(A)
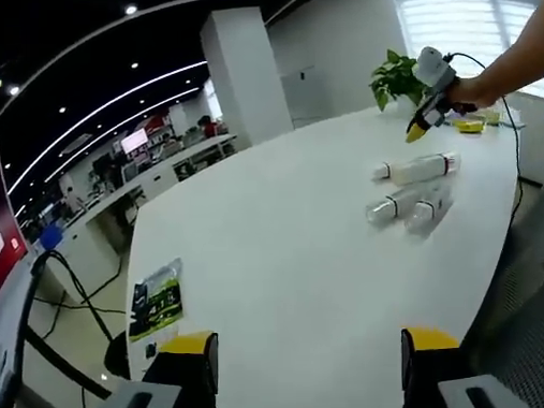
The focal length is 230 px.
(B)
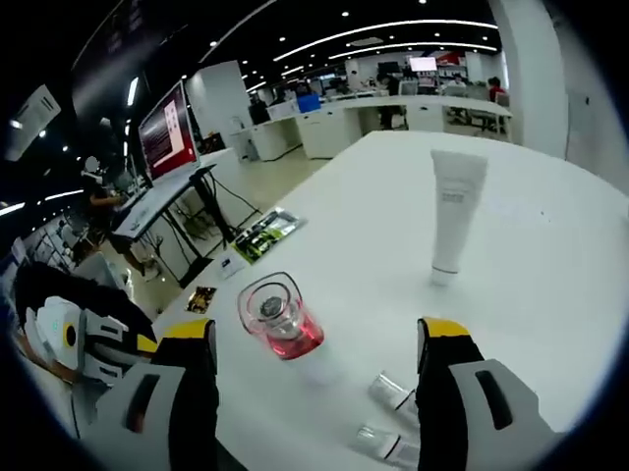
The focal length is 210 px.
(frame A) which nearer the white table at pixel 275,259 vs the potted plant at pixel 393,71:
the white table
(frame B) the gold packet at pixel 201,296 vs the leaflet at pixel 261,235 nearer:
the gold packet
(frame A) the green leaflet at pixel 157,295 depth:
32.7 cm
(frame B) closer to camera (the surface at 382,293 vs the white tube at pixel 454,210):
the white tube at pixel 454,210
